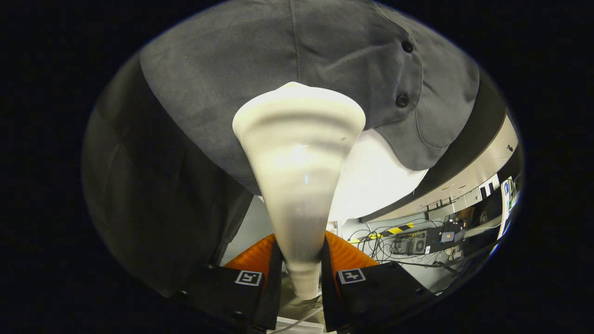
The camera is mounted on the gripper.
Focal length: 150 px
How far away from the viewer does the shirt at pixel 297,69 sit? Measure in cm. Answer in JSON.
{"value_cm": 8.8}

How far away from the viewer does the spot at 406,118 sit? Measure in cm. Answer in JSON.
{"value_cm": 12.7}

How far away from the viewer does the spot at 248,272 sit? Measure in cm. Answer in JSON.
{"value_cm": 6.5}

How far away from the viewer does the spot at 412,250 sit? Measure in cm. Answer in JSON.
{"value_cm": 64.1}

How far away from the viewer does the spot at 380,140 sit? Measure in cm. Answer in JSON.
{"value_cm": 16.0}

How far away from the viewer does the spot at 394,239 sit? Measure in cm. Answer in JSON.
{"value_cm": 92.3}

